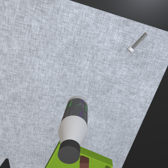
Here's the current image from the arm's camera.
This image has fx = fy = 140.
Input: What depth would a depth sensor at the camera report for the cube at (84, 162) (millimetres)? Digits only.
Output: 353
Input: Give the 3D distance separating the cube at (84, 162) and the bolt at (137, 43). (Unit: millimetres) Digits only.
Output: 316
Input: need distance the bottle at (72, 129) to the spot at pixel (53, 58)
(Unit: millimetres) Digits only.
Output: 165
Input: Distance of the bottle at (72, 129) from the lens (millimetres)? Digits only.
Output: 209
